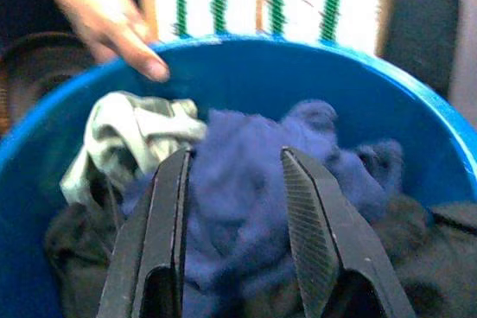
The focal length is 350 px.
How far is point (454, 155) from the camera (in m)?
0.202
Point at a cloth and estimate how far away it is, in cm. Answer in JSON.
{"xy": [134, 131], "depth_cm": 27.0}
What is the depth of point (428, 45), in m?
0.378
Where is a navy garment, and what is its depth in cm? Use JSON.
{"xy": [238, 255], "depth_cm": 15.7}
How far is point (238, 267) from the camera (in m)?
0.157
